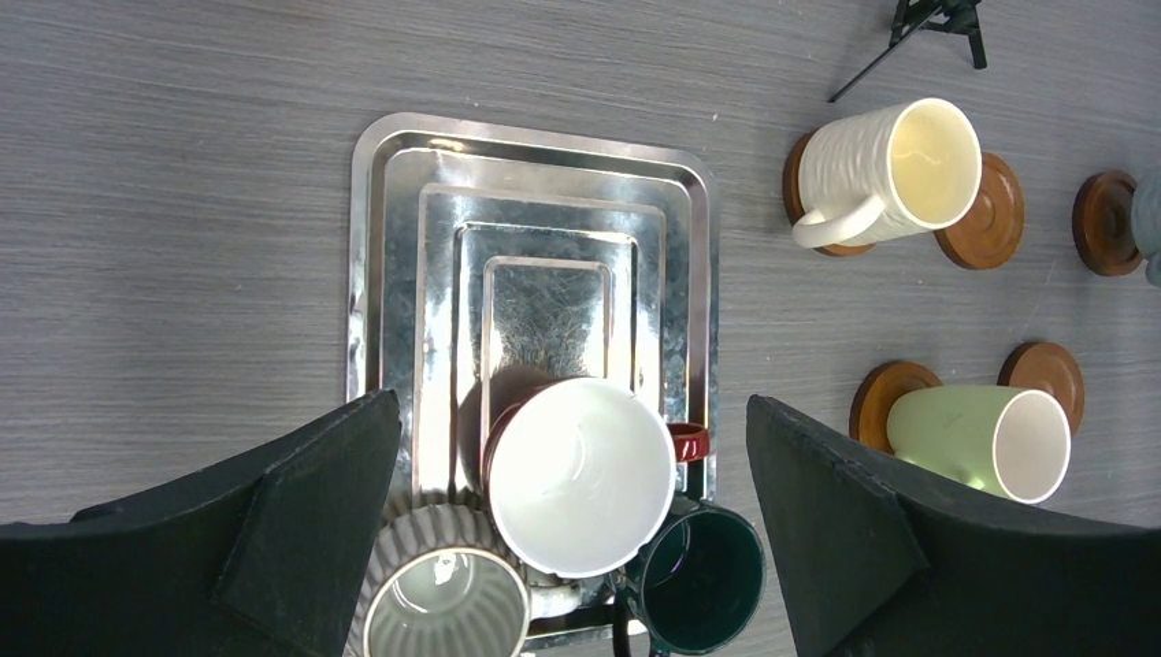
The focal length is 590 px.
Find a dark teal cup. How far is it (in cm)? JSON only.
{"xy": [690, 582], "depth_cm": 41.4}
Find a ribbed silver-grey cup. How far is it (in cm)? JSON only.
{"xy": [441, 608], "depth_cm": 36.4}
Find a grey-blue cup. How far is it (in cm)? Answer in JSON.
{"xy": [1138, 218], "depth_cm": 59.5}
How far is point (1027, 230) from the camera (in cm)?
58.1
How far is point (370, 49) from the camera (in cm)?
37.1
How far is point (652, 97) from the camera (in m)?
0.439
